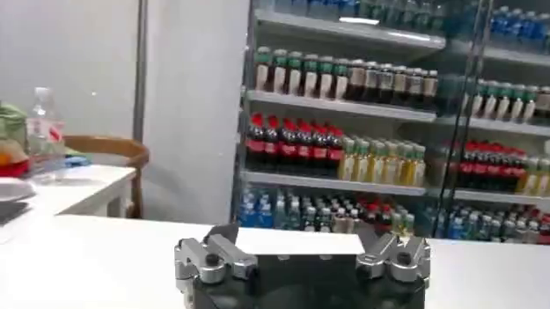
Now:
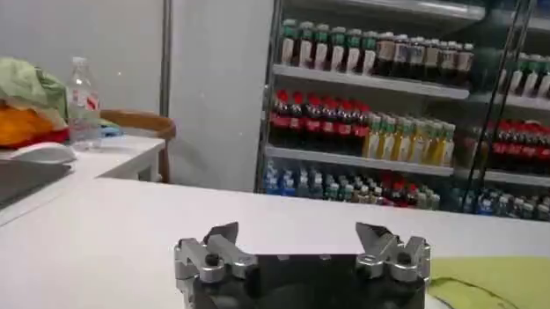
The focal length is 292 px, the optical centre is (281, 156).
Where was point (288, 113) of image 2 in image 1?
[263, 137]
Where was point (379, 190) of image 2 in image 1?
[355, 212]
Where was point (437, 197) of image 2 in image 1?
[412, 217]
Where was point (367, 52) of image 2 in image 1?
[339, 78]
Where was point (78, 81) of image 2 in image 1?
[40, 112]
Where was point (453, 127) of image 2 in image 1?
[423, 148]
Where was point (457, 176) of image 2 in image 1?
[429, 195]
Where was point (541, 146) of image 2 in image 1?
[504, 165]
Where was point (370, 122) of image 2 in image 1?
[345, 145]
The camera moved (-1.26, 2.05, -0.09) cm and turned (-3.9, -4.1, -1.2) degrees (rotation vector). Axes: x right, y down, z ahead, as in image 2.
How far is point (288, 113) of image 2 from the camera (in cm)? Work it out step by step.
In image 1: (263, 137)
Lens distortion: small
Corrected for the turn = (263, 137) rotated by (3.9, 4.1, 1.2) degrees = (284, 117)
Disparity in x = 284 - 288 = -4 px, too small to triangulate
Depth: about 129.5 cm
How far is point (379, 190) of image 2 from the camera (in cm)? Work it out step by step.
In image 1: (355, 212)
Lens distortion: small
Corrected for the turn = (355, 212) rotated by (3.9, 4.1, 1.2) degrees = (376, 194)
Disparity in y = 194 - 190 = 4 px, too small to triangulate
Depth: about 136.7 cm
